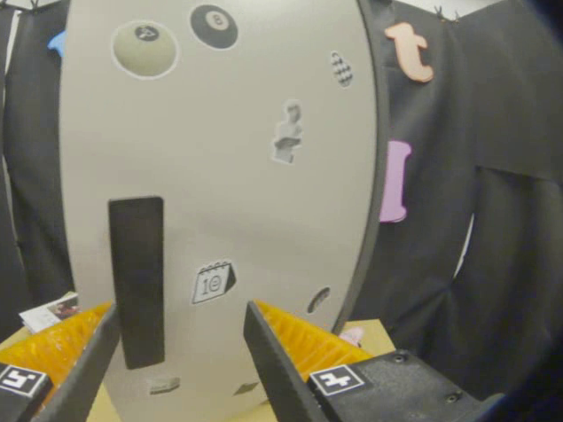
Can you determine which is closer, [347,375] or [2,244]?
[347,375]

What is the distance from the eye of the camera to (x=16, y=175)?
711mm

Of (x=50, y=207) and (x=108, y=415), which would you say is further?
(x=50, y=207)

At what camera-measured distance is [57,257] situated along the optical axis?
821 millimetres

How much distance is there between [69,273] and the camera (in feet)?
2.77

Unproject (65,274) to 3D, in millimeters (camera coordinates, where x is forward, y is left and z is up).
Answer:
(842, 783, -292)

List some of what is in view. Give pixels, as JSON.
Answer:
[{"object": "dark vertical handle", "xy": [136, 280]}, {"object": "shoe cabinet door", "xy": [221, 165]}]

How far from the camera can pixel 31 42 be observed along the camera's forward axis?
2.050 ft

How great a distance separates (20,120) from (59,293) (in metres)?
0.81

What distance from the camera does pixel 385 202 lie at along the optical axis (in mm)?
1054

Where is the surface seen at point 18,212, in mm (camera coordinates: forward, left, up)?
(752, 958, -14)

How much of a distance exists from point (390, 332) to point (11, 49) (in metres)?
2.27

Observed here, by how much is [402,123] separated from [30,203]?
1406 mm

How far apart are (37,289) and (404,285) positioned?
1574 mm

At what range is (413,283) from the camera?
1196mm

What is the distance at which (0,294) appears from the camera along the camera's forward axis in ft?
2.17

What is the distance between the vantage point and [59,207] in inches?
30.95

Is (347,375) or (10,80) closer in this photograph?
(347,375)
